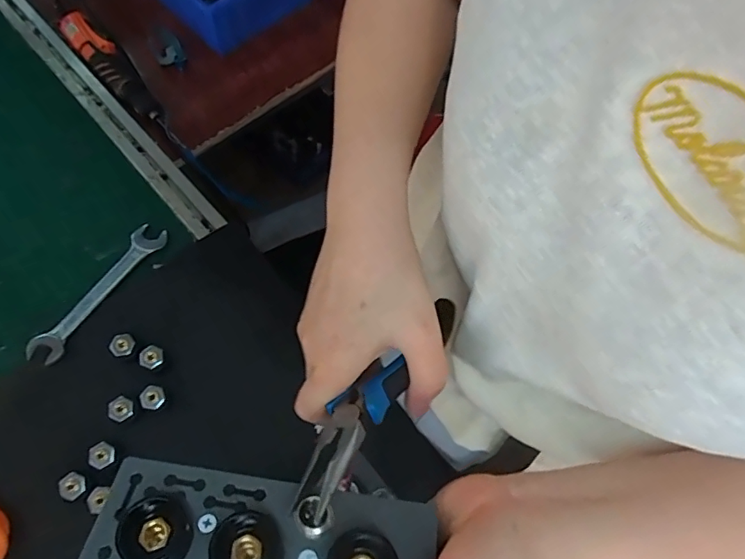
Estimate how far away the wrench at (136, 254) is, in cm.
57.0
